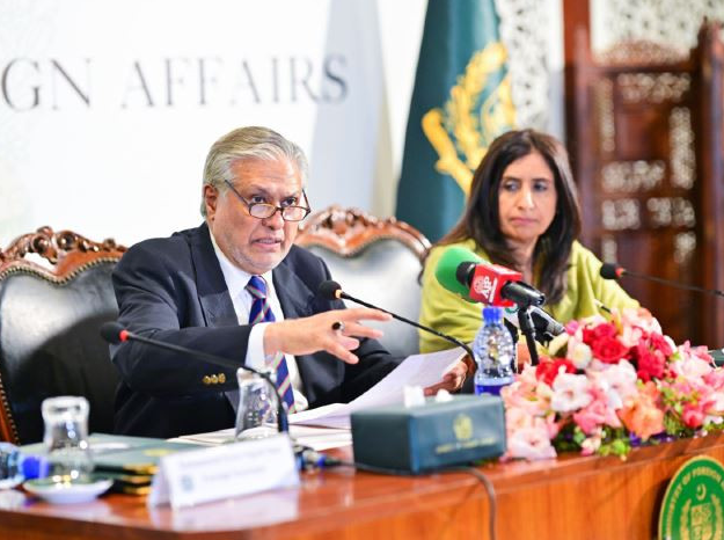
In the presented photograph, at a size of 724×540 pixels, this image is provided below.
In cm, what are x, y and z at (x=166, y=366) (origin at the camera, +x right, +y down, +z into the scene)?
(-38, 19, 437)

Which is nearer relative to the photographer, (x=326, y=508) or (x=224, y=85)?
(x=326, y=508)

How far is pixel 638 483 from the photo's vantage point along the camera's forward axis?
3.84 metres

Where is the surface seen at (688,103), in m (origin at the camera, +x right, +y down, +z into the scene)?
(1.46, -0.74, 10.05)

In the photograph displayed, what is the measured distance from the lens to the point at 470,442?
350 centimetres

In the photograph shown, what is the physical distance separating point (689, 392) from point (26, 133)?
11.1 feet

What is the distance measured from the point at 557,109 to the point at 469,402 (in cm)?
664

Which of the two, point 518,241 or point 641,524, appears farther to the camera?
point 518,241

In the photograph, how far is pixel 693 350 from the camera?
4225 mm

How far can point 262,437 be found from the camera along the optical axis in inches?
152

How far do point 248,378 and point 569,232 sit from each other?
299 cm

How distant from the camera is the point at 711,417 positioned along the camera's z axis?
13.1 ft

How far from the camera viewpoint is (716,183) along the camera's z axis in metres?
9.93

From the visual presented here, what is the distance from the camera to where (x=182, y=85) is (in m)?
7.59

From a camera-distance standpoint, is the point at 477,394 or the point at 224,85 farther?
the point at 224,85

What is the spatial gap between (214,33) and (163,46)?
0.32 metres

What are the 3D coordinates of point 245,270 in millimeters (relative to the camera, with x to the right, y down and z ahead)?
(-269, 1, 5183)

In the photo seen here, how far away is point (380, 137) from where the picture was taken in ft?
29.0

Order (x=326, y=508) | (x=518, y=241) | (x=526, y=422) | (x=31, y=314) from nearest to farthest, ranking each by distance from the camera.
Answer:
(x=326, y=508)
(x=526, y=422)
(x=31, y=314)
(x=518, y=241)

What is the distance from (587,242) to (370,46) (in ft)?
5.56

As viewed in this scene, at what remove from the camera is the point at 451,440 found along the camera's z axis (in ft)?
11.3

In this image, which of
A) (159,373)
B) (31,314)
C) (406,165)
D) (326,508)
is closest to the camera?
(326,508)

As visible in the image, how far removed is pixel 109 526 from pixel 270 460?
36cm
